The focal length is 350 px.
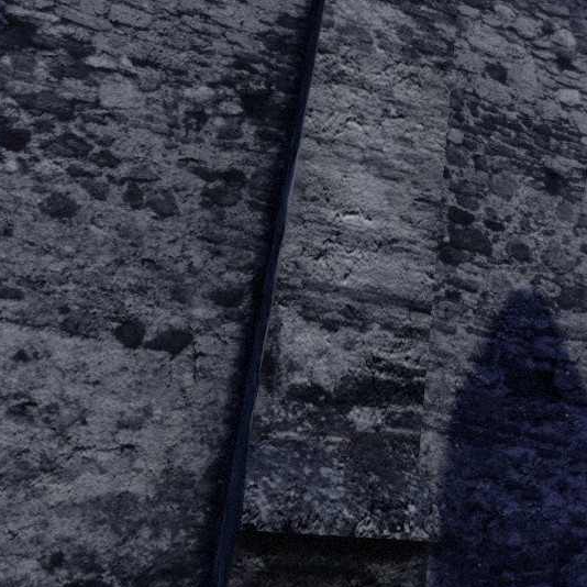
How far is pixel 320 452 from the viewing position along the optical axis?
1205mm

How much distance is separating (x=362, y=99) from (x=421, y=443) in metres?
2.13

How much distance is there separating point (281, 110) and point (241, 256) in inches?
43.1

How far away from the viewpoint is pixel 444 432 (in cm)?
241

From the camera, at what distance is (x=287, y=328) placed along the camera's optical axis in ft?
4.10

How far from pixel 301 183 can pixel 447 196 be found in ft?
5.61

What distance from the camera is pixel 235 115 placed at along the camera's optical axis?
2369 mm

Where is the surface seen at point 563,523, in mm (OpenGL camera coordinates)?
(1891, -1601, -2492)

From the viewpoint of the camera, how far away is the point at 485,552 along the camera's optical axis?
2.38 m

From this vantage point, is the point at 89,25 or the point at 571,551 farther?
the point at 571,551

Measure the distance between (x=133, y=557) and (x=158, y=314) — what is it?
4.38 ft

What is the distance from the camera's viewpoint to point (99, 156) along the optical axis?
2.21 metres

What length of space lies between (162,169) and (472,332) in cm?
241

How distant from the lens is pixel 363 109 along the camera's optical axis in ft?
4.67

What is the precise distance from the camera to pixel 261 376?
47.9 inches

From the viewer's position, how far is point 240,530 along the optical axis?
1.01 metres

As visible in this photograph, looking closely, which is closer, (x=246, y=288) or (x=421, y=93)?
(x=421, y=93)

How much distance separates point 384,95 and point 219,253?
1333 mm

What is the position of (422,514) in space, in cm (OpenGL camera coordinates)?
(40, -67, -110)

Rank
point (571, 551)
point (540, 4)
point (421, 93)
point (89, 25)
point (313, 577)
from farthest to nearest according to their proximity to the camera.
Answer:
point (540, 4)
point (571, 551)
point (89, 25)
point (421, 93)
point (313, 577)

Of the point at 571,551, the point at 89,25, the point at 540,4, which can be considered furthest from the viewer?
the point at 540,4

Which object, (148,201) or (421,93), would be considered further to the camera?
(148,201)

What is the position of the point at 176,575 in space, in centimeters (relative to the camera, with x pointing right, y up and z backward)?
(-65, -157, -209)
